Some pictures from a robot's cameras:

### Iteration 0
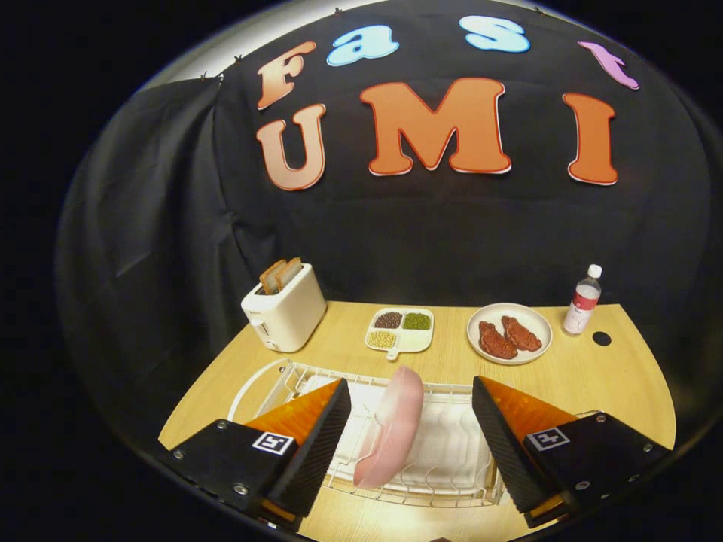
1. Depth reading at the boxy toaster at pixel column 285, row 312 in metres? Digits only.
0.49
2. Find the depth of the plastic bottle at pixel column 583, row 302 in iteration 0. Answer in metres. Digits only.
0.33

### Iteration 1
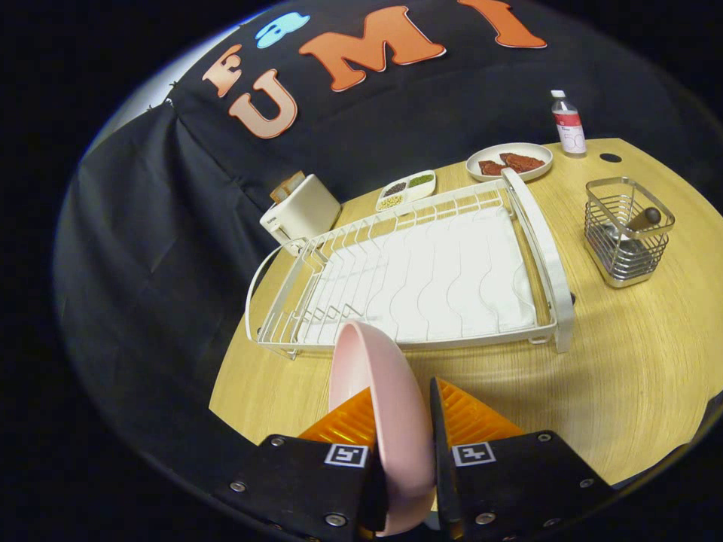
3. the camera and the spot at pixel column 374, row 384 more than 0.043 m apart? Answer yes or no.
yes

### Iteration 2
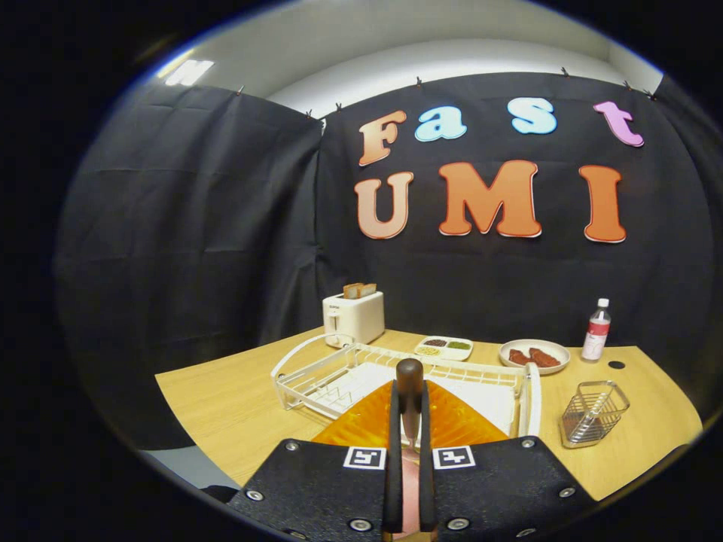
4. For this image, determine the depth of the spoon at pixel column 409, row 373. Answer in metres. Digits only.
0.11
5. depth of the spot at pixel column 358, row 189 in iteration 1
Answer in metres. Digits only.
0.78
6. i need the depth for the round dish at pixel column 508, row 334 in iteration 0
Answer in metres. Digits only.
0.42
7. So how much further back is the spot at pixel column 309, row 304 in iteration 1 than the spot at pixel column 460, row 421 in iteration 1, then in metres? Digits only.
0.35
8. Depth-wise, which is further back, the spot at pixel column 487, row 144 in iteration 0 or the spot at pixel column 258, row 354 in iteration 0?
spot at pixel column 258, row 354 in iteration 0
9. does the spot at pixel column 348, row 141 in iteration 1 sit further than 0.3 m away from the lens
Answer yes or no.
yes
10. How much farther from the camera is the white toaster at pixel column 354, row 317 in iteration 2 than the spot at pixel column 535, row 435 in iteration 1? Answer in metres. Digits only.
0.56
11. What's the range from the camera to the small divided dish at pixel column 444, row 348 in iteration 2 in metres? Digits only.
0.59
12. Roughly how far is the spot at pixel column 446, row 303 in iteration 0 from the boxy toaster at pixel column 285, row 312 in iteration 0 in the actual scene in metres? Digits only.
0.44
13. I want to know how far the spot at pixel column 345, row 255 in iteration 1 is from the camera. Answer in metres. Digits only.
0.47
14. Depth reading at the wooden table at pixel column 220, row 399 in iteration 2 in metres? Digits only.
0.36
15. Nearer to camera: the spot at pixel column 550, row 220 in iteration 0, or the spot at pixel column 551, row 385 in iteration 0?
spot at pixel column 551, row 385 in iteration 0
